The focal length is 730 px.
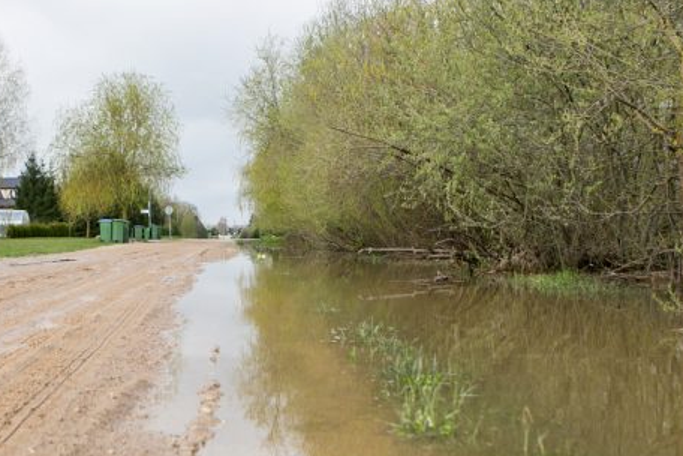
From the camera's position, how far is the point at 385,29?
56.3 ft

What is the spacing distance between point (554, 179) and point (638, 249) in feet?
7.63

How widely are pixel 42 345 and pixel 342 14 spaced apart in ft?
57.9

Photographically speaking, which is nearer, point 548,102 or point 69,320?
point 69,320

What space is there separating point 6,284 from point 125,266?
694 cm

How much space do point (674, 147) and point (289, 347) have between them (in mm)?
6212

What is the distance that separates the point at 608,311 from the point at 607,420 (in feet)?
19.1

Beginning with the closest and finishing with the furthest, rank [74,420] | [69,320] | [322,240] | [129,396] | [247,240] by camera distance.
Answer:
[74,420], [129,396], [69,320], [322,240], [247,240]

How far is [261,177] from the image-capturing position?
31906 mm

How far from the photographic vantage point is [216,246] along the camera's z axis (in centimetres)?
4207

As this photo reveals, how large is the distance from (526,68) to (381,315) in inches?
154

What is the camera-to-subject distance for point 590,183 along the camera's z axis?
41.6ft

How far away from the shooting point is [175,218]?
78.2m

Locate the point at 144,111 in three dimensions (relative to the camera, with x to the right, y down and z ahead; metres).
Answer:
(-13.38, -7.84, 47.90)

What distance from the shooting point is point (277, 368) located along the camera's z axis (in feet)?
21.3

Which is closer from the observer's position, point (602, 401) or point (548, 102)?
point (602, 401)

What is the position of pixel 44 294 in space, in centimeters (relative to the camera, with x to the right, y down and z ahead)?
(-480, 107, 1118)

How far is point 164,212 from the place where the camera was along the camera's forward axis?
70.8 metres

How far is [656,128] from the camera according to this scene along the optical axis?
9577mm

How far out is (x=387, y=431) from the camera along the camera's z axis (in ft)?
15.2

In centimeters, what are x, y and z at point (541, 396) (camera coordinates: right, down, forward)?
(148, 128, 570)

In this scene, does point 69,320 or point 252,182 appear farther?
point 252,182

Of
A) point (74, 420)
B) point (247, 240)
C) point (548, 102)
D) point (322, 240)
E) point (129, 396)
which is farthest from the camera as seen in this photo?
point (247, 240)
